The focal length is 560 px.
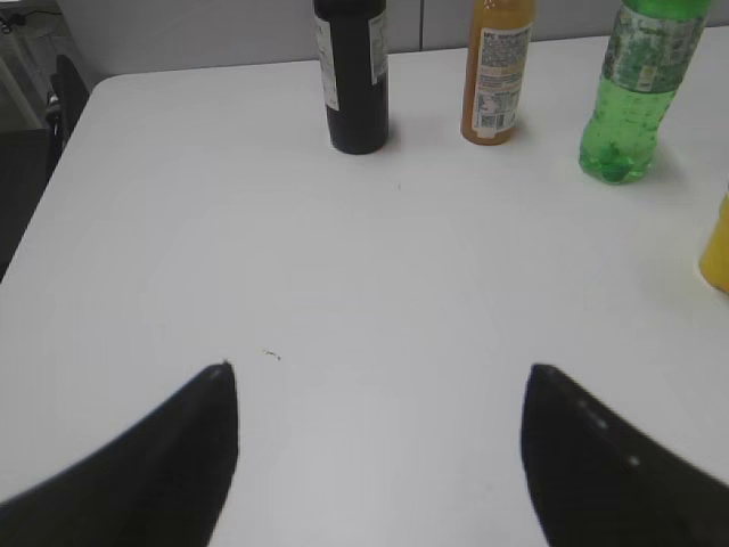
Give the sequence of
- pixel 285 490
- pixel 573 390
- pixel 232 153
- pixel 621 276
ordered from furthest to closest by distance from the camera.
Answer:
1. pixel 232 153
2. pixel 621 276
3. pixel 285 490
4. pixel 573 390

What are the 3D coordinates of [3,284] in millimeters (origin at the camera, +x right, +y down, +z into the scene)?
(-282, 21, 437)

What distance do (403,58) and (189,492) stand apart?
634 mm

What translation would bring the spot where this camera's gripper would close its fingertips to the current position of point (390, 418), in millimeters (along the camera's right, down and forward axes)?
(12, 69, 231)

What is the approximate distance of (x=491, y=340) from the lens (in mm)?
385

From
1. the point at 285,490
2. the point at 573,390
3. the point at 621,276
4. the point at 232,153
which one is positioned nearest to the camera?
the point at 573,390

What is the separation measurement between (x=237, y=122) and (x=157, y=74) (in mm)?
140

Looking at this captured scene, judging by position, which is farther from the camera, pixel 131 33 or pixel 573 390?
pixel 131 33

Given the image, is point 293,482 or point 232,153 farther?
point 232,153

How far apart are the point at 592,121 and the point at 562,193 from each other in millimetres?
63

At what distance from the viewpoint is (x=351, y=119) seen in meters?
0.515

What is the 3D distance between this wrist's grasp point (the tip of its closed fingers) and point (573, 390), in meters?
0.040

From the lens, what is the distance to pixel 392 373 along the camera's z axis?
1.222 feet

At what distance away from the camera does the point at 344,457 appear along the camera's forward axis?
336 mm

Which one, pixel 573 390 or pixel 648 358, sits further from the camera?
pixel 648 358

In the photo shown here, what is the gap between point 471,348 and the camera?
15.04 inches

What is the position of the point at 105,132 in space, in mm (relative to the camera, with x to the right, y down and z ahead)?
(-266, -126, 570)

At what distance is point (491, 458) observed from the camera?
12.98 inches

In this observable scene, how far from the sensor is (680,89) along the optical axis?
0.587m

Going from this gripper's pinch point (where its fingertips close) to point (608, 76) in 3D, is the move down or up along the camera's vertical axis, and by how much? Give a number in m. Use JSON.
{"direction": "up", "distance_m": 0.170}

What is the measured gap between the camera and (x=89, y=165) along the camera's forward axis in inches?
21.00

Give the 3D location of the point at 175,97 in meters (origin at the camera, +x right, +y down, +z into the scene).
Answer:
(-0.209, -0.174, 0.613)

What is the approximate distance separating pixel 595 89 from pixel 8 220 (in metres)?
0.636

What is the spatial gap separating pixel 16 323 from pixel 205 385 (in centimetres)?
38.2

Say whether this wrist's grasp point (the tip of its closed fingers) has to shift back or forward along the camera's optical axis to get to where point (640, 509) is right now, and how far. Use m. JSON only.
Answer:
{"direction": "back", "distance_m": 0.048}

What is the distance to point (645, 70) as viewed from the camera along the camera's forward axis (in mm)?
404

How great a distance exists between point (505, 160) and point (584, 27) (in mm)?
267
